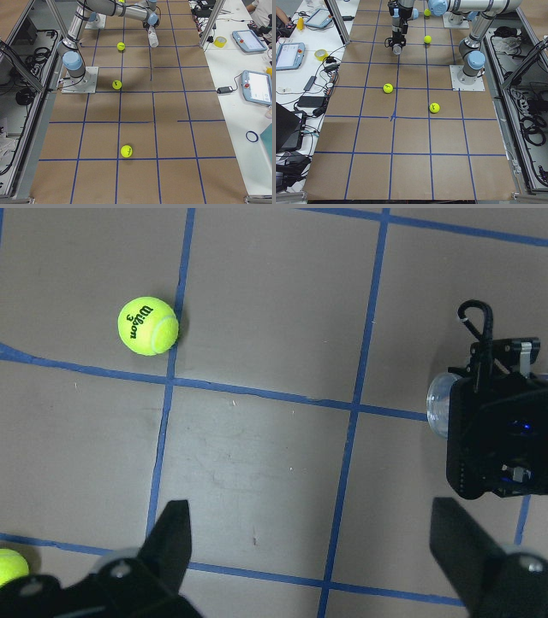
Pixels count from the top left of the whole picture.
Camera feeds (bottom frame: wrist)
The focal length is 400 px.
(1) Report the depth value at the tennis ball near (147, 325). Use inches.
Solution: Approximately 17.2 in.
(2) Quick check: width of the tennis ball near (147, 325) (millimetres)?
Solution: Approximately 66 mm.
